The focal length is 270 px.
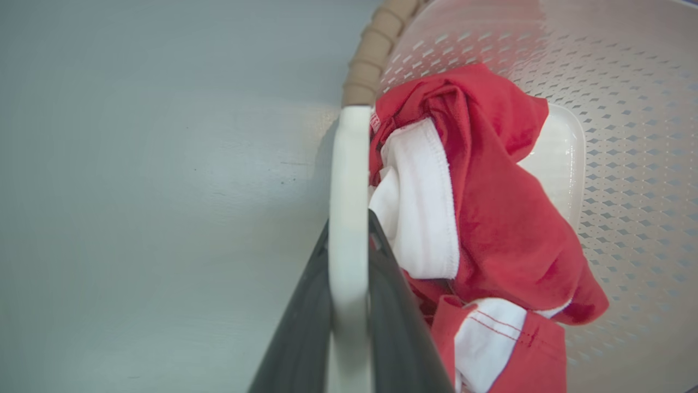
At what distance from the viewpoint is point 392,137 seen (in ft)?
0.48

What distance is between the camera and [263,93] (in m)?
0.22

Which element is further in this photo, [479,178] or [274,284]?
[274,284]

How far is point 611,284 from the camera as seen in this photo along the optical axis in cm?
23.2

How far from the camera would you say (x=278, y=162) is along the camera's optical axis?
0.743 ft

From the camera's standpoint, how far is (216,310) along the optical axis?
22.9 centimetres

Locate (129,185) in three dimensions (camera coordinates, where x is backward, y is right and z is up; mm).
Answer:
(-203, -176, 19)

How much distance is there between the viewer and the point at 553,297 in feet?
0.45

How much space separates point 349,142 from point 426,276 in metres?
0.09

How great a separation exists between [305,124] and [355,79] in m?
0.15

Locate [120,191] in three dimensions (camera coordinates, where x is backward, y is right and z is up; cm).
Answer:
(-20.2, -18.3, 1.4)

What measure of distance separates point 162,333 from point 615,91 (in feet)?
1.39

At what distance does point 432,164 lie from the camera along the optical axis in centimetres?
13.3

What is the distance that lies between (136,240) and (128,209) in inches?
1.00

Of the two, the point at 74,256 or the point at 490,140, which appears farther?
the point at 74,256

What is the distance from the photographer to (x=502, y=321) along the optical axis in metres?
0.14

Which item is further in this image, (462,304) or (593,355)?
(593,355)

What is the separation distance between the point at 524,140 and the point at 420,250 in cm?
9.0

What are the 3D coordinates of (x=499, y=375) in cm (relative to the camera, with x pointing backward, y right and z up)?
(-13.3, 7.8, -8.7)

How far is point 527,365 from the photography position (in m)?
0.13

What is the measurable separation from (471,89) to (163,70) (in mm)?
225
